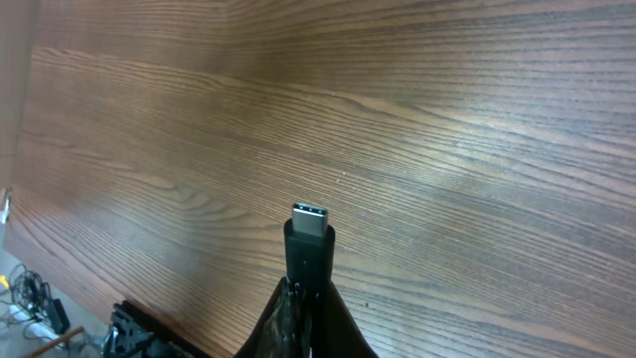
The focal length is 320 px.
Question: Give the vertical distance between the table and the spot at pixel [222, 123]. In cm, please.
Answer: Its height is 0.0 cm.

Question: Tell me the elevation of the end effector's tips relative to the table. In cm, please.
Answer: The drop is 24.4 cm.

